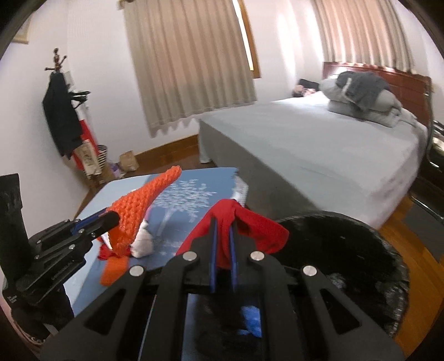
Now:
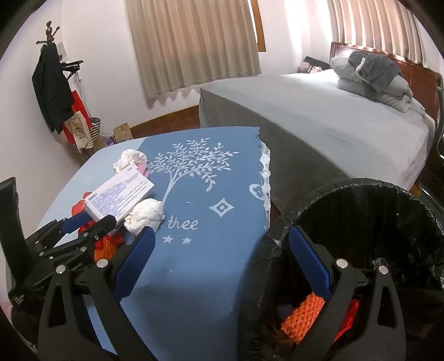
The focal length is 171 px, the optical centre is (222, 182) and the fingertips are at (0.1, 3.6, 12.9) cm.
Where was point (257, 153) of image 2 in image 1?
[231, 192]
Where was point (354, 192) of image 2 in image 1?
[294, 223]
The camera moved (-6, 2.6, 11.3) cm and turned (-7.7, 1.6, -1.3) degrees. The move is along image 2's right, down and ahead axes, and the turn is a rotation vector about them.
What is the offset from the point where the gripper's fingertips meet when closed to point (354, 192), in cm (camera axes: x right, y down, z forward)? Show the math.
Same point in image 1: (294, 223)
Lens distortion: too large to triangulate
Depth ≈ 19.1 cm
Right of the camera ≈ 18.9 cm
Down from the camera ≈ 1.5 cm
Offset = (right, down, depth) − fingertips = (18.9, 1.5, 19.1) − (0.1, 3.6, 12.9) = (18.8, -2.1, 6.2) cm
Would the fingertips close on that exact spot? no
